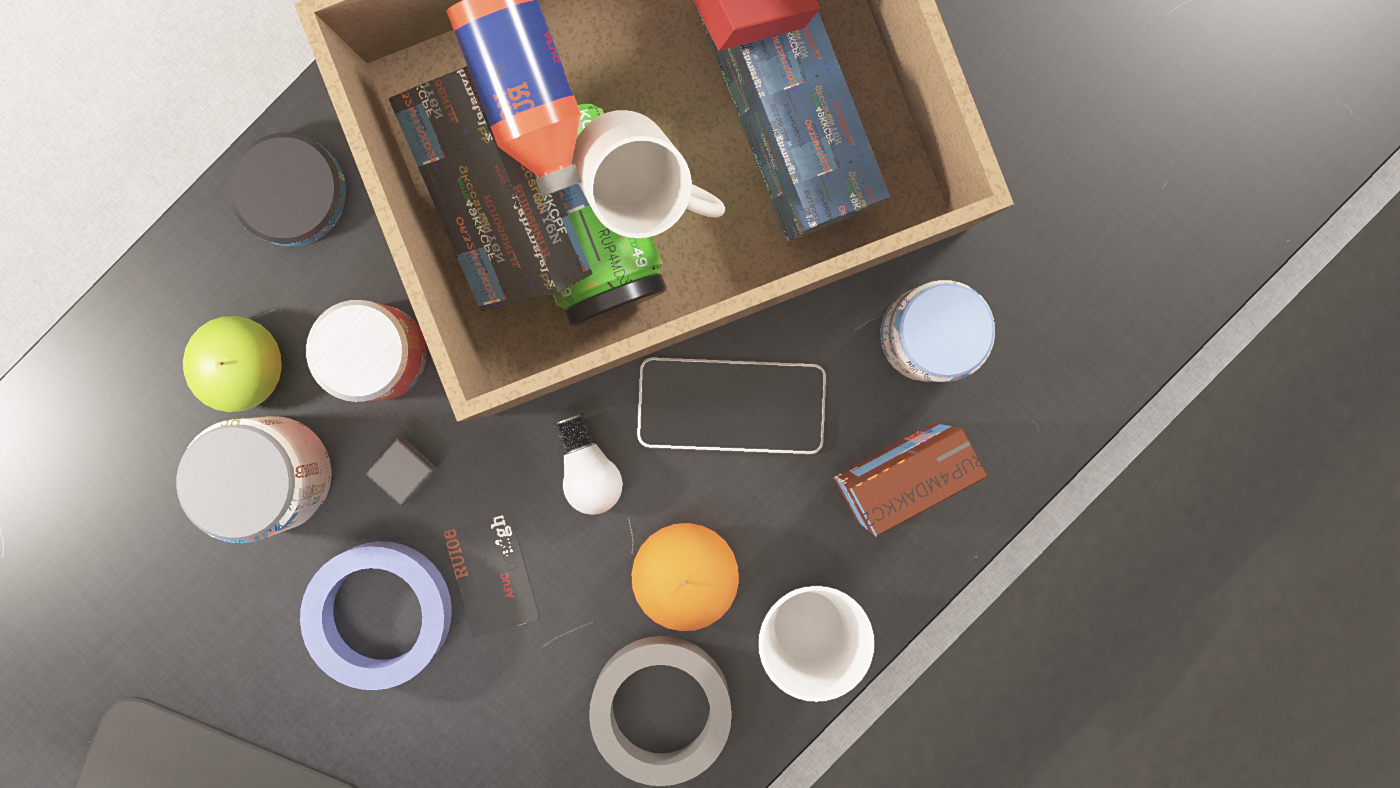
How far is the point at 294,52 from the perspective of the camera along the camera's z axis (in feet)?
7.80

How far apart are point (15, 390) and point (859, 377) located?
2.156 feet

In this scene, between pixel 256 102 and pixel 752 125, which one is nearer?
pixel 752 125

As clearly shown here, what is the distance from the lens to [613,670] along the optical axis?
151.7 centimetres

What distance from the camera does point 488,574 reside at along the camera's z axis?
1564mm

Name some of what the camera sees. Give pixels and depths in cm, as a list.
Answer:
- cup (816, 643): 156.2 cm

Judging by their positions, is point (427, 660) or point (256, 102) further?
point (256, 102)

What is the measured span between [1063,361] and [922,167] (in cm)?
18.7

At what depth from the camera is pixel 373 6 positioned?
1.39 m

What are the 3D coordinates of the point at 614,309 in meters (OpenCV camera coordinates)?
(-0.064, -0.063, 1.492)

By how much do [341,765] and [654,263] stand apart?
463 mm

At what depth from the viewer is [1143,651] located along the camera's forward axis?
5.643 ft

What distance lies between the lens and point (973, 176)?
139.2cm

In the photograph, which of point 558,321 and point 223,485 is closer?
point 223,485

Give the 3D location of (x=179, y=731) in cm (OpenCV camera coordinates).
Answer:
(-40.3, 26.1, 155.5)

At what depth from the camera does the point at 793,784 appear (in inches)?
93.93

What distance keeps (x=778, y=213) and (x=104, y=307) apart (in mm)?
529

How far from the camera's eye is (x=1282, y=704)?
4.452ft
